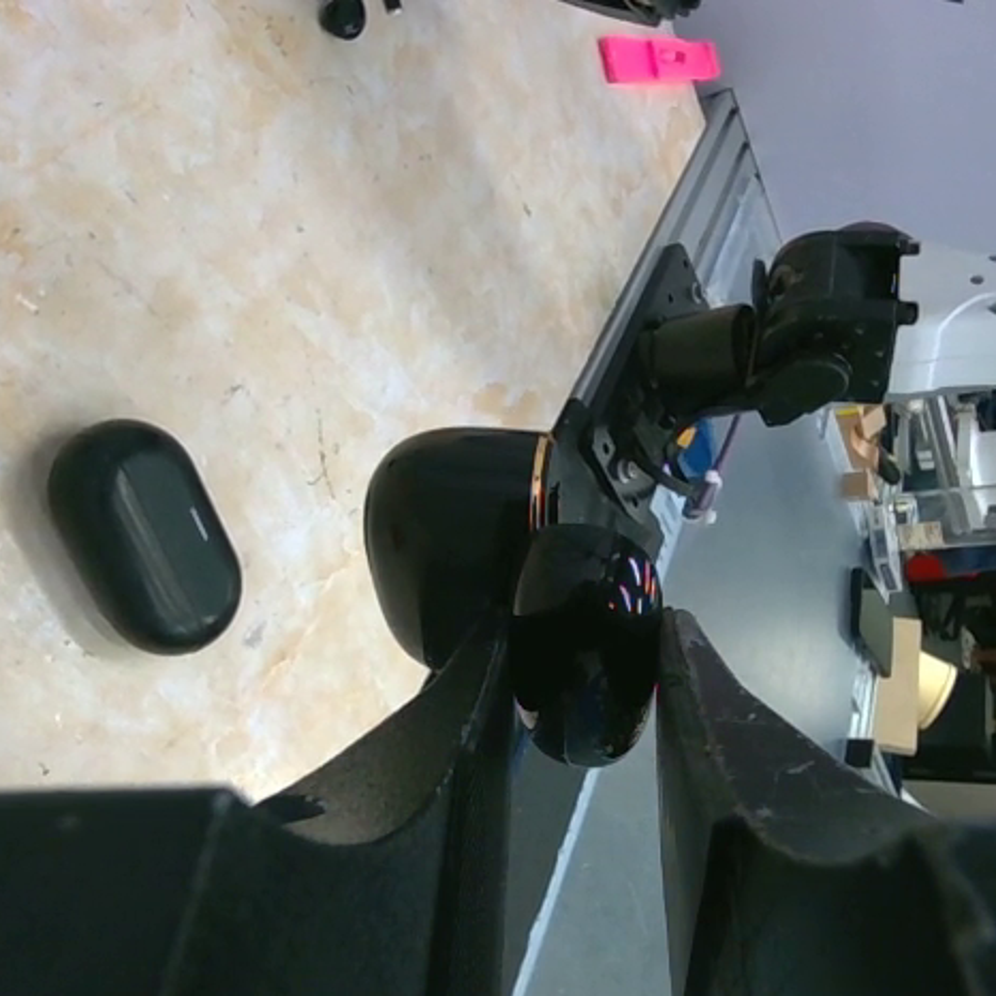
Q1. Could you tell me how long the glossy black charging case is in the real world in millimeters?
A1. 64 millimeters

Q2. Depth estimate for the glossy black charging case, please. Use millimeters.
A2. 238 millimeters

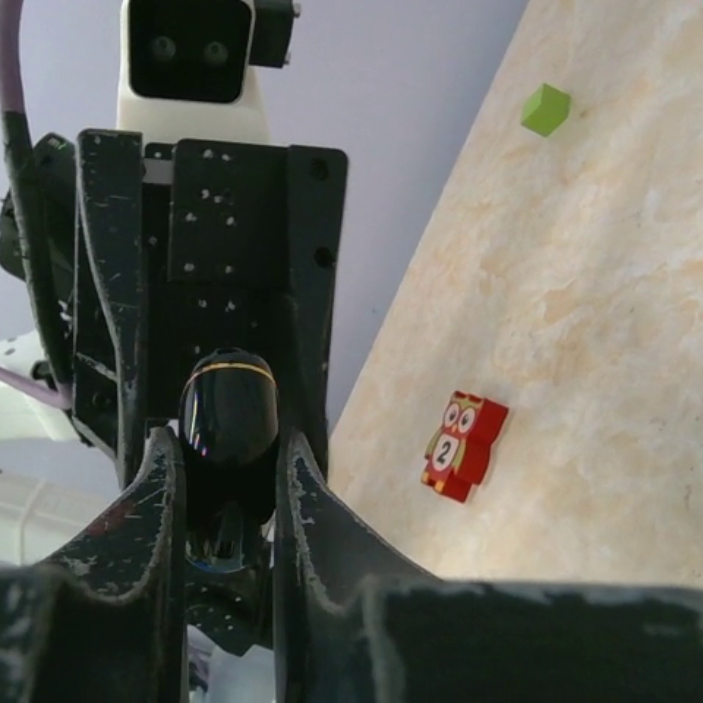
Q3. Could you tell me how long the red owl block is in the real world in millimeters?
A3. 68 millimeters

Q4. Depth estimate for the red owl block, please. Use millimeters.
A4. 416 millimeters

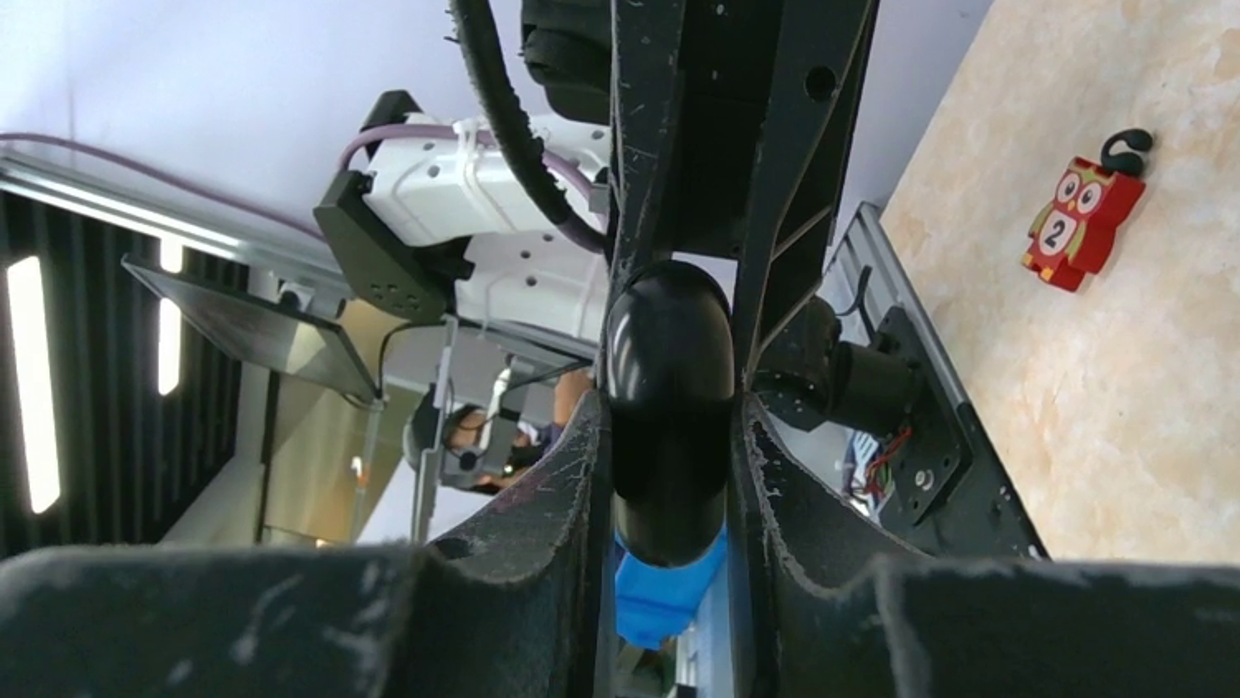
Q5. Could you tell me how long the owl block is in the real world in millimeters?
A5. 66 millimeters

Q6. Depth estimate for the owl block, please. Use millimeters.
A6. 396 millimeters

